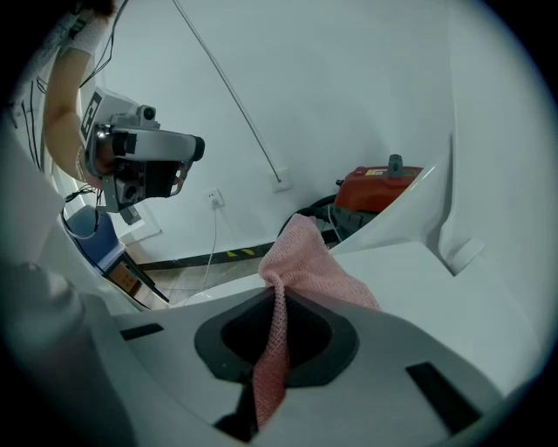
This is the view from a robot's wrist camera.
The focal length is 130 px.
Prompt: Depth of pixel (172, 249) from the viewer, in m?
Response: Maybe 0.789 meters.

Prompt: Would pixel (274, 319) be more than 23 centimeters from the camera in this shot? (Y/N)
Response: N

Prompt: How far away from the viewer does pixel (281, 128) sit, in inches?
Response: 18.8 inches or so.

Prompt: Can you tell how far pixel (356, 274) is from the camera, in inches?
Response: 4.0 inches from the camera.

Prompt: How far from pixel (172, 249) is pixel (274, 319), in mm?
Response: That's roughly 1044 millimeters.

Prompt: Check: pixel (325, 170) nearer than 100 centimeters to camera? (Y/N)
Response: Y

